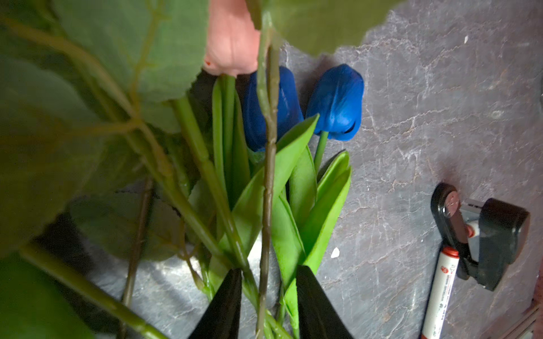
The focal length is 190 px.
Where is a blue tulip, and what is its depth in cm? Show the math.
Position in the image: (336, 97)
Edge pixels: (311, 96), (361, 105)
Span in the image = sqrt((361 - 311)**2 + (105 - 96)**2) = 51 px
True span ~ 3.0 cm
Depth = focal length * true span / span in the image = 190 * 3.0 / 51 = 11.2 cm
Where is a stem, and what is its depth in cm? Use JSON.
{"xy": [321, 146], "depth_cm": 12.5}
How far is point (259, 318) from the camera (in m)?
0.103
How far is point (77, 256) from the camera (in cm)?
9.2
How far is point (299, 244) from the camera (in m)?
0.114
